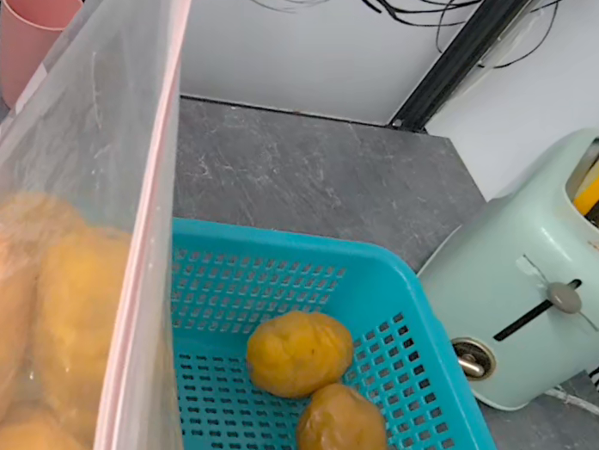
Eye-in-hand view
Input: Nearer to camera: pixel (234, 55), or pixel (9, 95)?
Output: It's pixel (9, 95).
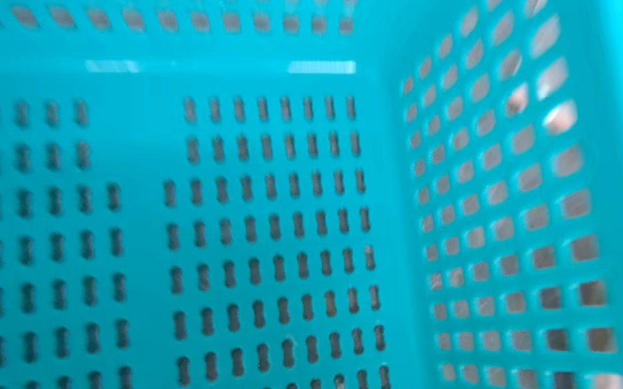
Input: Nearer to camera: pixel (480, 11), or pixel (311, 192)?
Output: It's pixel (480, 11).
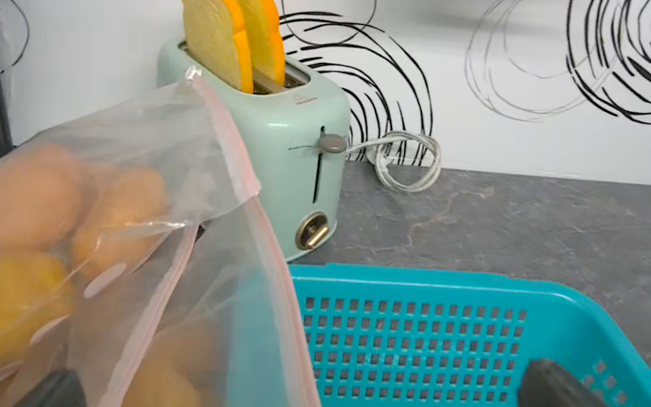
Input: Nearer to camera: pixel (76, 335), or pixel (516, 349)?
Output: It's pixel (76, 335).
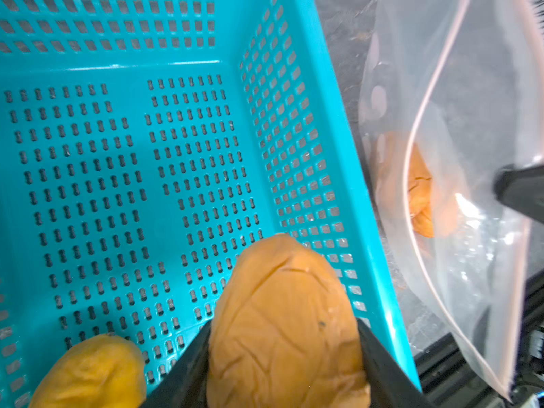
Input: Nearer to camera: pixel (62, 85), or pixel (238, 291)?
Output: It's pixel (238, 291).
